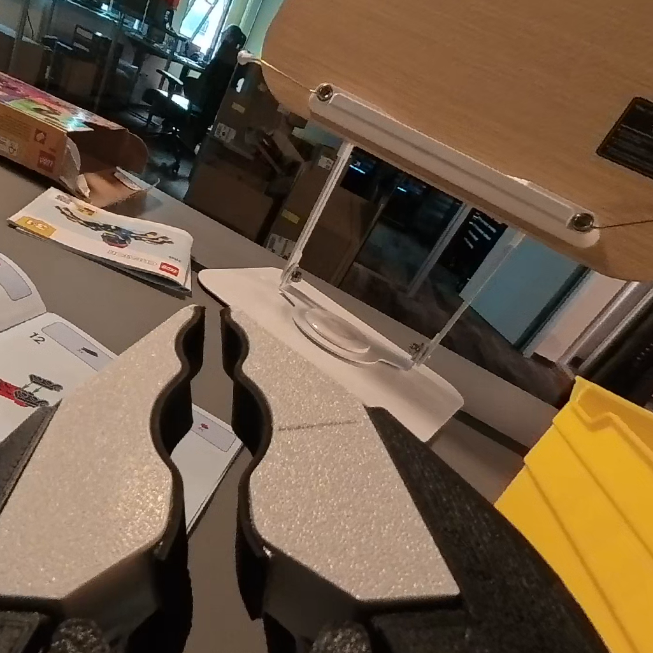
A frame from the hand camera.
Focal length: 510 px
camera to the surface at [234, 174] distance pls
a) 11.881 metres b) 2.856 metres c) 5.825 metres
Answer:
b)
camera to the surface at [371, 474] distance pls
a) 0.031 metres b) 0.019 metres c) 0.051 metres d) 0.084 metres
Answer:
d)
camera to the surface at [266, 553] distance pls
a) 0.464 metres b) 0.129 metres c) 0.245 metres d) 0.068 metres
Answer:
d)
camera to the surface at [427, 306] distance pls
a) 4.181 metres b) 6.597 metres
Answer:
a)
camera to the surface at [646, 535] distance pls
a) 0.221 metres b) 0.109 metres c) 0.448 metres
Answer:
a)
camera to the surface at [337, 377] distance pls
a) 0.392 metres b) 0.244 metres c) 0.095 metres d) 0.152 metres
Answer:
a)
